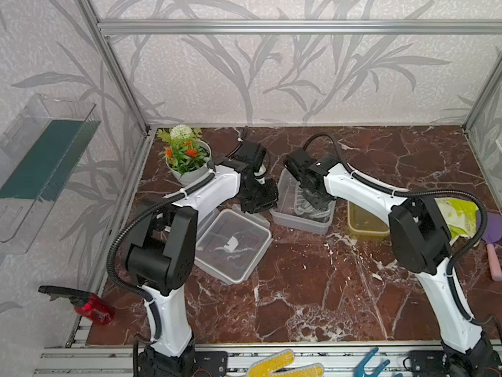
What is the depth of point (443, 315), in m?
0.635
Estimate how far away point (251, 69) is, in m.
1.099
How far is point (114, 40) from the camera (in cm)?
100.6
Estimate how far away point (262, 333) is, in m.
0.804
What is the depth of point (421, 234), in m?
0.577
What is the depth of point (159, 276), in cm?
50.5
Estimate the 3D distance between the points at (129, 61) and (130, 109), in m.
0.171
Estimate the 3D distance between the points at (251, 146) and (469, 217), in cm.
65.3
